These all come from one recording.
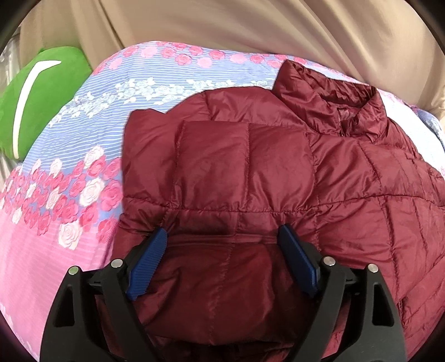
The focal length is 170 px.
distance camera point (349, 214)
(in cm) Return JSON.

{"value_cm": 10.7}

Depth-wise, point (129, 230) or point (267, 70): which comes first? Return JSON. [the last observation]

{"value": "point (129, 230)"}

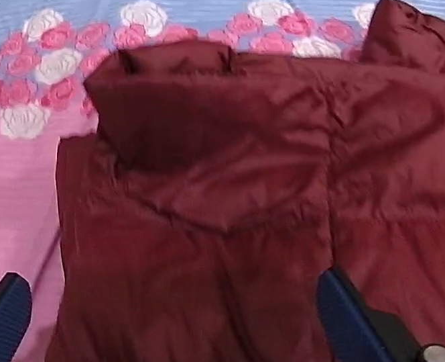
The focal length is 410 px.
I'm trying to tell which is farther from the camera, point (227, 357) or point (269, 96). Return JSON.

{"value": "point (269, 96)"}

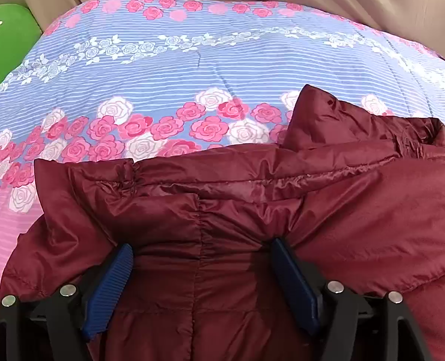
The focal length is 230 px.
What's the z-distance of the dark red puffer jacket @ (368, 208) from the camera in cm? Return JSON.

{"value_cm": 10.7}

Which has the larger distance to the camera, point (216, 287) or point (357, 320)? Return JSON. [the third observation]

{"value": "point (216, 287)"}

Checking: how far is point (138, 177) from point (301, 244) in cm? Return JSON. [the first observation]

{"value_cm": 12.6}

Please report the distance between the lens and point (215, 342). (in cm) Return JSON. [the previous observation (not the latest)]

{"value_cm": 13.3}

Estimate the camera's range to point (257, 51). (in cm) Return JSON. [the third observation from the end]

{"value_cm": 30.7}

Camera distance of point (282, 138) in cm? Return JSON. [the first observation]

{"value_cm": 14.3}

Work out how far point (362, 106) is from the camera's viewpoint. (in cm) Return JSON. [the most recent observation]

{"value_cm": 22.4}

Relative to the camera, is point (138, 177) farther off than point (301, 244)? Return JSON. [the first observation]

{"value": true}

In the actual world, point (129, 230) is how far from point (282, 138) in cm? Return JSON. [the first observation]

{"value_cm": 15.0}

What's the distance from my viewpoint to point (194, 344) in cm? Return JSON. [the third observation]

{"value_cm": 8.0}

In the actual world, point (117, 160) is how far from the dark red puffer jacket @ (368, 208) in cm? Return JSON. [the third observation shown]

{"value_cm": 14.2}

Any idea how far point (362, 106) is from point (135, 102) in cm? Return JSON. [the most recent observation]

{"value_cm": 25.9}

